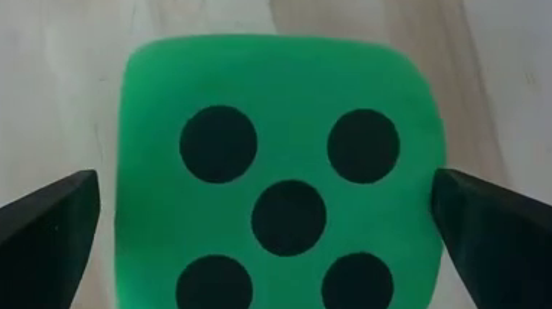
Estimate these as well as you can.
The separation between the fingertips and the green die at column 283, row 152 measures 1.1 cm.
